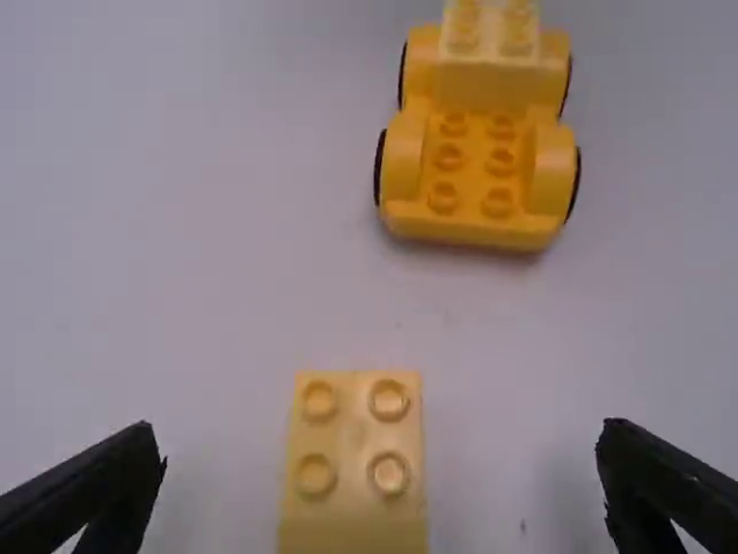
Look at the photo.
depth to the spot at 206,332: 0.141 m.
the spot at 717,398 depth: 0.120 m.
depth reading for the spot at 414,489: 0.096 m.
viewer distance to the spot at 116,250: 0.159 m.
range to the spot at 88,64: 0.217 m.
